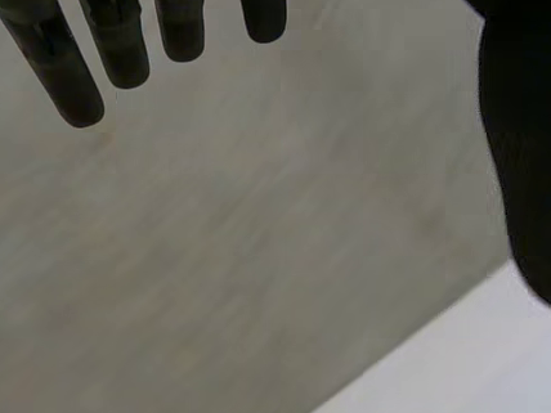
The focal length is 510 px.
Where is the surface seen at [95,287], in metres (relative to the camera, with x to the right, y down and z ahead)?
(-0.195, 0.088, 0.545)

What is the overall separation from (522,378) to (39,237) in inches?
19.55

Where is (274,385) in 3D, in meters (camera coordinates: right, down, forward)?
(-0.001, 0.214, 0.592)

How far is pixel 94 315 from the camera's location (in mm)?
544

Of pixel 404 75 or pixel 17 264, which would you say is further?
pixel 404 75

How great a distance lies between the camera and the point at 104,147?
55.2 centimetres

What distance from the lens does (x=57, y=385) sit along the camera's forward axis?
532 mm

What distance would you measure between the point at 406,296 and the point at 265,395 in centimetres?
21.6

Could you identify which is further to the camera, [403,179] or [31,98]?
[403,179]

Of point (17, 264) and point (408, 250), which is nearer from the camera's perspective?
point (17, 264)

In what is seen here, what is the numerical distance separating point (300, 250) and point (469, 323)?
0.217m

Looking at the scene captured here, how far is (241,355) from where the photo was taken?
1.911 ft

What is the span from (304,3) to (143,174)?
0.279 m

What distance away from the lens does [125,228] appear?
1.820ft

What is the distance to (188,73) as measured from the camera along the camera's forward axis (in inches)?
22.75

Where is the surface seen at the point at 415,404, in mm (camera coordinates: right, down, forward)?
(143, 203, 501)

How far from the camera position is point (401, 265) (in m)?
0.637

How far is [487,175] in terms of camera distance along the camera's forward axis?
67.3cm

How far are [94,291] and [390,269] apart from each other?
353 millimetres

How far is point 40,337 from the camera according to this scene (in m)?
0.529

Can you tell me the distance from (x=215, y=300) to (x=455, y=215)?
0.329m
